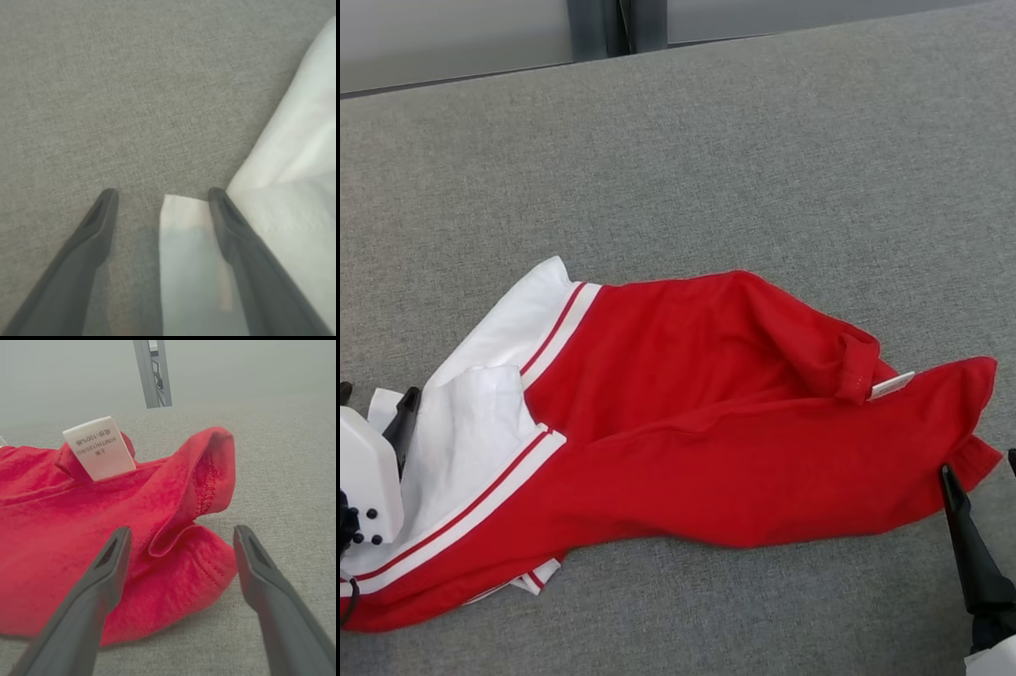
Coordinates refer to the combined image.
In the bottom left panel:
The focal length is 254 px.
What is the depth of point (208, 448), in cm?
11.7
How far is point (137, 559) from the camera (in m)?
0.113
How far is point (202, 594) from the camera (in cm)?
11.4
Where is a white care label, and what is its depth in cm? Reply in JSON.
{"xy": [99, 448], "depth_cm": 12.3}
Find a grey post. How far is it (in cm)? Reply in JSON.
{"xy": [145, 357], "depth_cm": 61.7}
